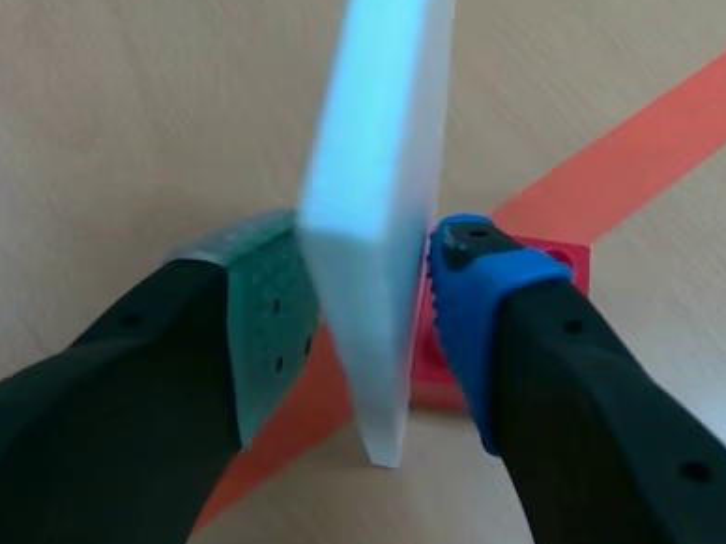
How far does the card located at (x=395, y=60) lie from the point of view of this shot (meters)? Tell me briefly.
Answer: The card located at (x=395, y=60) is at a depth of 0.064 m.
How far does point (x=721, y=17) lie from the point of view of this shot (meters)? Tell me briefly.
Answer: Point (x=721, y=17) is at a depth of 0.195 m.
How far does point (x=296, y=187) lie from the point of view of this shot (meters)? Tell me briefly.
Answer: Point (x=296, y=187) is at a depth of 0.178 m.
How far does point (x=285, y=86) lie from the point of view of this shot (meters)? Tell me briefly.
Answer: Point (x=285, y=86) is at a depth of 0.189 m.
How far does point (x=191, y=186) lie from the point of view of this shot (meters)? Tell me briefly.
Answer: Point (x=191, y=186) is at a depth of 0.179 m.
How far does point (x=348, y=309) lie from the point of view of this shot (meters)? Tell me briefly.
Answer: Point (x=348, y=309) is at a depth of 0.075 m.
